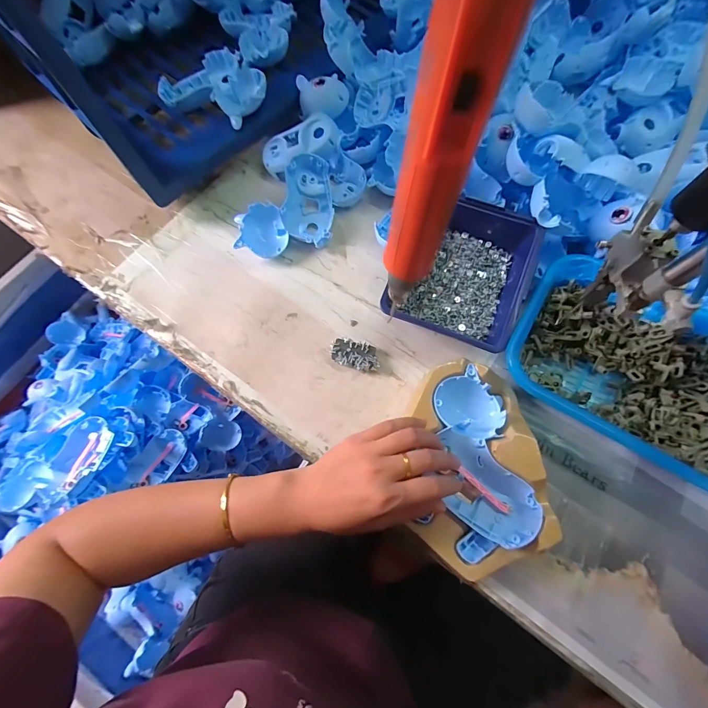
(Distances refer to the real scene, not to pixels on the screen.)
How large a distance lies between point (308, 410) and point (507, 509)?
0.734ft

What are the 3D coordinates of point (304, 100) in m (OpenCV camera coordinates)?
(-0.071, -0.365, 0.489)

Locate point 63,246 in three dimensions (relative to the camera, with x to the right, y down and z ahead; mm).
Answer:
(-407, -150, 475)

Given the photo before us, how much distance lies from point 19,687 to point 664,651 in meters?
0.499

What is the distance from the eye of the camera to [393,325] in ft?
1.412

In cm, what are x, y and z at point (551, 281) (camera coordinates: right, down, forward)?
(22.4, -8.2, 38.4)

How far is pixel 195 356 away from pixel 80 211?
0.989 ft

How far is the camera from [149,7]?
55.3cm

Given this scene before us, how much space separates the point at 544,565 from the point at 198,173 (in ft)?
2.048

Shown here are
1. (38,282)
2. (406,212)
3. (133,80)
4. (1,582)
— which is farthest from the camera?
(38,282)

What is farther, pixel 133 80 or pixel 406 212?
pixel 133 80

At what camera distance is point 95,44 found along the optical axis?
53.4 centimetres

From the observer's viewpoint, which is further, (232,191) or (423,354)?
(232,191)

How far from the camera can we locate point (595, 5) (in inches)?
21.53

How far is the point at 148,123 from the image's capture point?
1.729 ft

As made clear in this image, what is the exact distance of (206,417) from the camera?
654 millimetres

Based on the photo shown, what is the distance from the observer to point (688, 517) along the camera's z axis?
35.2 cm

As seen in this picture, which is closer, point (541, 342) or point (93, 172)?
point (541, 342)

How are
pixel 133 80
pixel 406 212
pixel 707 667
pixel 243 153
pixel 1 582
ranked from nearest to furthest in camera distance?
pixel 406 212 < pixel 1 582 < pixel 707 667 < pixel 243 153 < pixel 133 80

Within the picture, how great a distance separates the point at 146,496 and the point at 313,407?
17.7cm

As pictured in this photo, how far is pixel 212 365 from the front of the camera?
16.13 inches

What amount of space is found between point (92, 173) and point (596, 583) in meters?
0.837

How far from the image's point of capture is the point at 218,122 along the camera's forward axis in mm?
470
